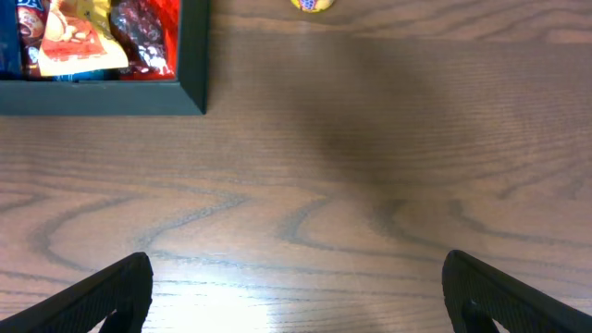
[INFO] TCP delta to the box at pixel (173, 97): Left: 105 mm, then up: 17 mm, then forward: 188 mm.
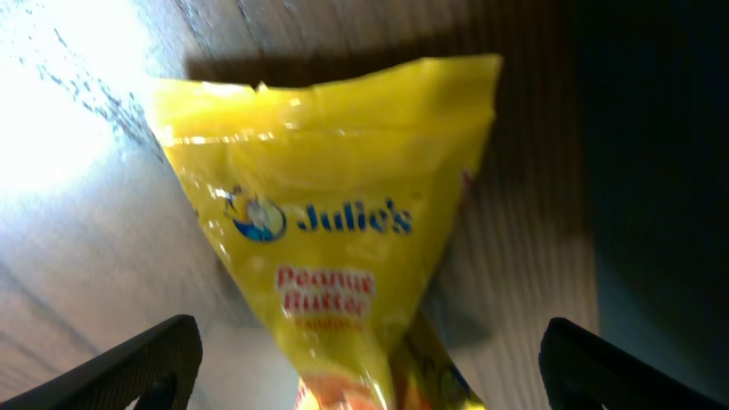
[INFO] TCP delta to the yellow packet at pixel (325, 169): Left: 7 mm, then up: 47 mm, then back: 4 mm.
